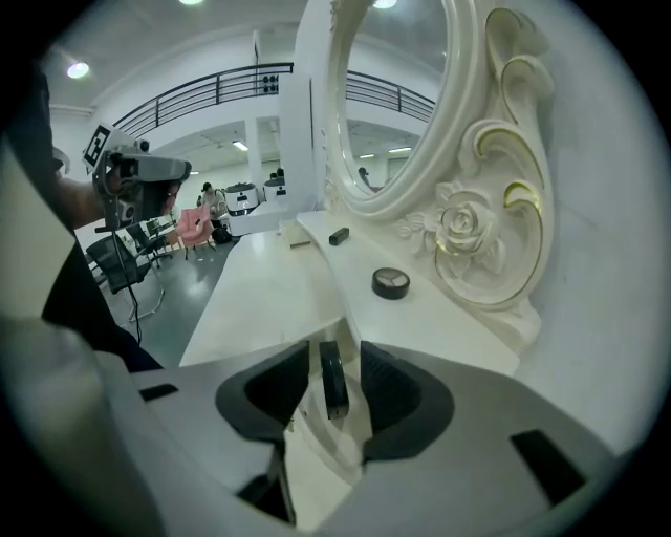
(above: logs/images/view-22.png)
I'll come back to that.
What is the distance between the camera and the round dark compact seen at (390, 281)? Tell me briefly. Close to 0.194 m.
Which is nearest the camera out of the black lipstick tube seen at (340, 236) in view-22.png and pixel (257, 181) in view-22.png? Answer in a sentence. Pretty sure it's the black lipstick tube seen at (340, 236) in view-22.png.
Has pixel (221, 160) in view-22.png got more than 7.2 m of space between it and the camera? nope
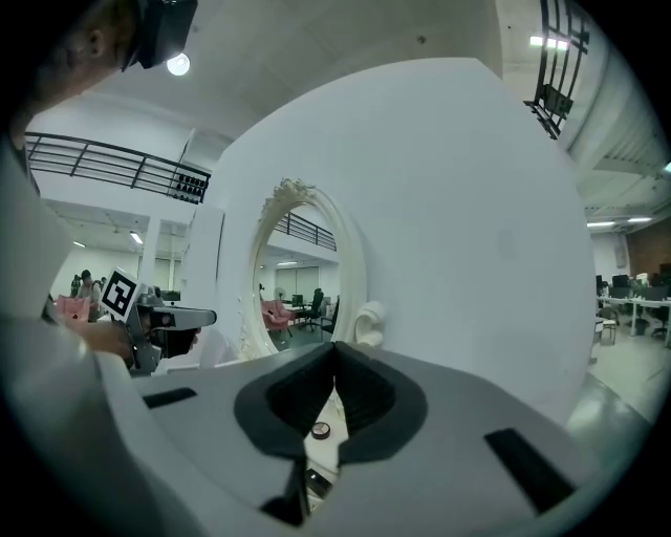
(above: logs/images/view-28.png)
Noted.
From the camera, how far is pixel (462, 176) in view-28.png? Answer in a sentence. It's roughly 0.266 m from the lens.
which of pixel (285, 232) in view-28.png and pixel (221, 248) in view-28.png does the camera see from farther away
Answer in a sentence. Pixel (221, 248) in view-28.png, it's more distant.
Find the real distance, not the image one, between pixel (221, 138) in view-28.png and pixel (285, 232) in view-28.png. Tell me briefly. roughly 5.185 m
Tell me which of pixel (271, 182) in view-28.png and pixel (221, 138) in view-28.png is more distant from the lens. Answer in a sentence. It would be pixel (221, 138) in view-28.png.
